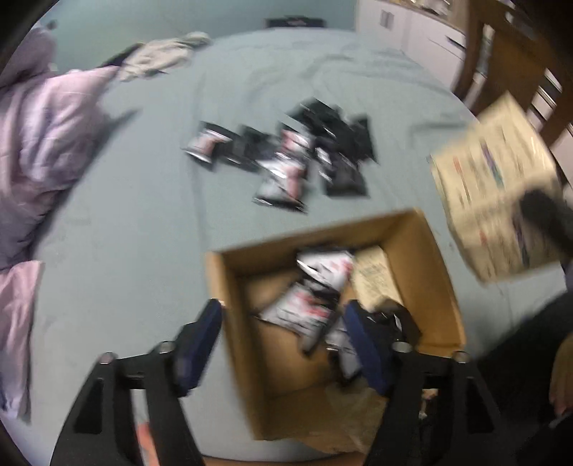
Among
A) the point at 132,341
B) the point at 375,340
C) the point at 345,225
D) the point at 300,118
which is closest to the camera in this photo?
the point at 375,340

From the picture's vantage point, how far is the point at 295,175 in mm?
217

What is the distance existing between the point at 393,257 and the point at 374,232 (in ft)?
0.144

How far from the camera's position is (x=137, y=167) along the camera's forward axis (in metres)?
0.274

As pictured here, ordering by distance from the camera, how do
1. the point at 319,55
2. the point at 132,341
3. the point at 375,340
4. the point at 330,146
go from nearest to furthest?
1. the point at 375,340
2. the point at 132,341
3. the point at 330,146
4. the point at 319,55

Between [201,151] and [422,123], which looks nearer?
[201,151]

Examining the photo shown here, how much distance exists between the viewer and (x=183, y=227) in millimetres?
235

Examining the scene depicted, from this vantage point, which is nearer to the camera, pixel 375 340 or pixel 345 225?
pixel 375 340

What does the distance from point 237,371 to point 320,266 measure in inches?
4.10

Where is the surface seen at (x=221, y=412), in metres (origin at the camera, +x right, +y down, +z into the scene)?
(-0.062, 0.163, 0.164)

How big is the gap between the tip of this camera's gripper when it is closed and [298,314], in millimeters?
61

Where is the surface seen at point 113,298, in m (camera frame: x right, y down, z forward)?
(-0.205, 0.065, 0.201)

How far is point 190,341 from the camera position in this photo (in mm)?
76

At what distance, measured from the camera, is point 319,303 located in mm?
183

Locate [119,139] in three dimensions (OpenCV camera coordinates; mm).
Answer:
(-328, -208, 310)

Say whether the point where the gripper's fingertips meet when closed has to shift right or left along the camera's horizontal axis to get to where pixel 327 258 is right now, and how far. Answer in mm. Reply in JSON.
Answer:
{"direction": "right", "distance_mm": 36}

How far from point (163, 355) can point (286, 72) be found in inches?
20.37

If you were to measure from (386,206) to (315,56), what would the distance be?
47.6 cm

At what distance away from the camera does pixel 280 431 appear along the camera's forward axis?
10.8cm

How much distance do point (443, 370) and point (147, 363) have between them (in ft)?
0.371

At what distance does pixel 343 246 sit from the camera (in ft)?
0.664

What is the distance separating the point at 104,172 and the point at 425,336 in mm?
514

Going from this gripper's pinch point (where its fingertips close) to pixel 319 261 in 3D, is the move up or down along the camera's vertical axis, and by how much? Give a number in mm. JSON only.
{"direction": "up", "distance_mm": 21}

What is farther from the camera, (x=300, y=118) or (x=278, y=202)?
(x=300, y=118)

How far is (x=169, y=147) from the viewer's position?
0.939 feet

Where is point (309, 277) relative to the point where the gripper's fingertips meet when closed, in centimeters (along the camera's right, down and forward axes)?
(2.0, -0.7, 5.0)

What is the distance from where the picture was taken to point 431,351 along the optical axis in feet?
0.516
